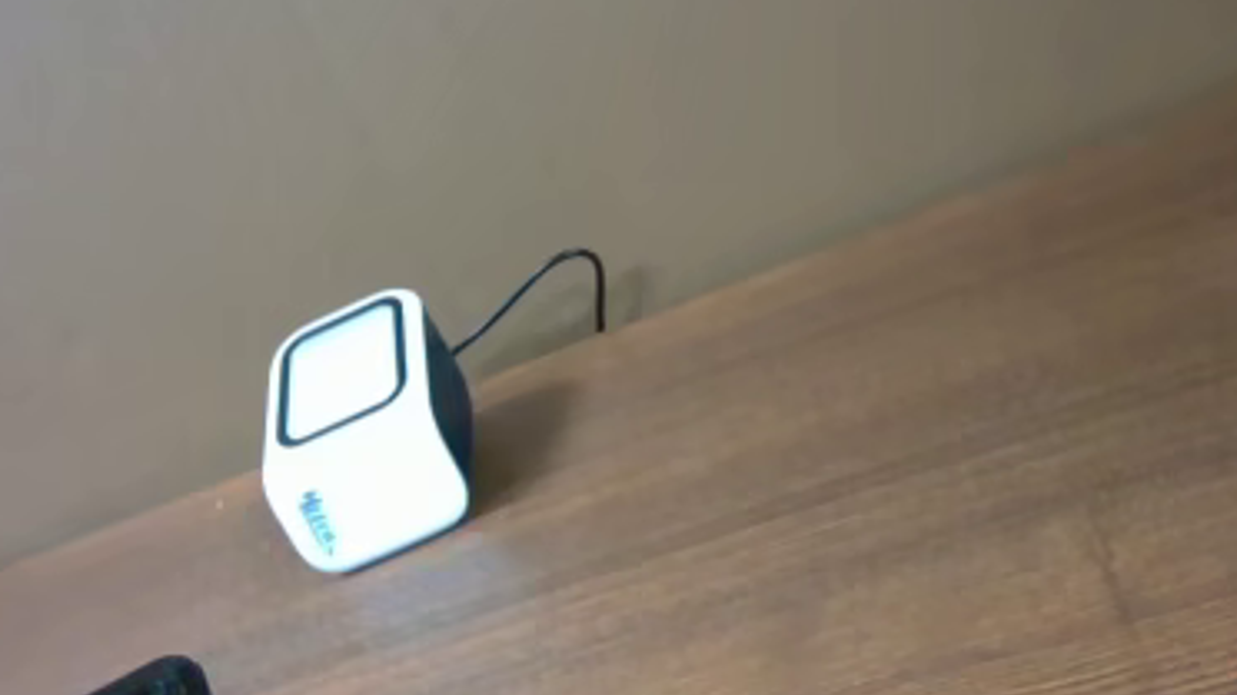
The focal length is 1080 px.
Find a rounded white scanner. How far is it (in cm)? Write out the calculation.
Location: (367, 447)
Edges: (264, 475), (463, 390)
Size in pixels = sqrt((463 - 264)^2 + (475 - 390)^2) = 216 px
Physical size: about 10.0 cm
Depth = focal length * physical size / size in pixels = 1080 * 10.0 / 216 = 50.0 cm
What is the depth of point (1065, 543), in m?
0.353
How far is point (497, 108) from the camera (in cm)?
60.9
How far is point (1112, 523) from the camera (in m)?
0.352
